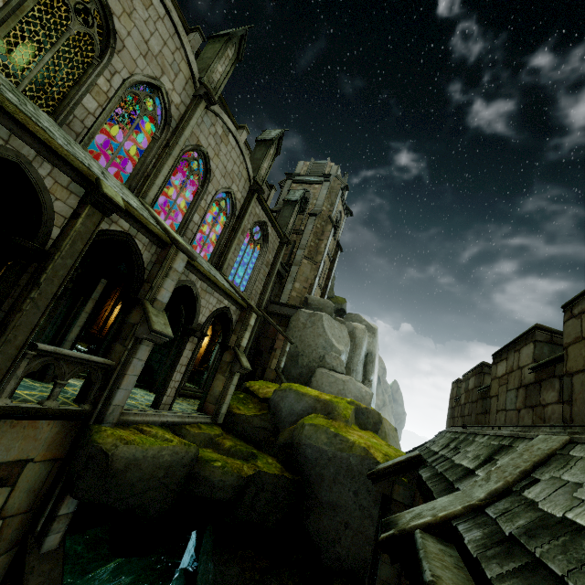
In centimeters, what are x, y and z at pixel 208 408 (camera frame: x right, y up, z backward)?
(-382, -528, -1336)

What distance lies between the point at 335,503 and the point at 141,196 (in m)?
13.4

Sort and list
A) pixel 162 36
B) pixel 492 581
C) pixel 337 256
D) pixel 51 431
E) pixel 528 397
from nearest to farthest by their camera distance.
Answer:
pixel 492 581 < pixel 528 397 < pixel 51 431 < pixel 162 36 < pixel 337 256

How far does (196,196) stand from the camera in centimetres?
1470

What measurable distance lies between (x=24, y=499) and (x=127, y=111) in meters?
26.0

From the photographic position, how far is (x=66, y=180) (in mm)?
6887

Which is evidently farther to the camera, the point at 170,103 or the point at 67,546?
the point at 67,546

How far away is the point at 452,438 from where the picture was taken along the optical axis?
28.5 feet

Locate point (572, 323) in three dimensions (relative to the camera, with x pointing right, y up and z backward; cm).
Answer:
(411, -45, -429)

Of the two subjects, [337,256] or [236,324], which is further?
[337,256]

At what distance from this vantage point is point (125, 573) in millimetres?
15875

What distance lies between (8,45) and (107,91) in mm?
36887

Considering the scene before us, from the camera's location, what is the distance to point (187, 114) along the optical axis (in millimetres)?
12766

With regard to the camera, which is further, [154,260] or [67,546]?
[67,546]

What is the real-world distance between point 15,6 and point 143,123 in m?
18.0

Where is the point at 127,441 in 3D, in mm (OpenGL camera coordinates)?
(-4294, -3890, -7613)

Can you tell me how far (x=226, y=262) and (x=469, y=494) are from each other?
15.1 meters

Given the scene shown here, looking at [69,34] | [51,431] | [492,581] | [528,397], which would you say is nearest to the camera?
[492,581]

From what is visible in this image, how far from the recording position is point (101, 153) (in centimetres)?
2228

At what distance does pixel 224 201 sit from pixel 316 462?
1536cm

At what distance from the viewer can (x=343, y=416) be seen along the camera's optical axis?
12953 mm

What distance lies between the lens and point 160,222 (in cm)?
1012

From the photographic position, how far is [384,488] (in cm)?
735
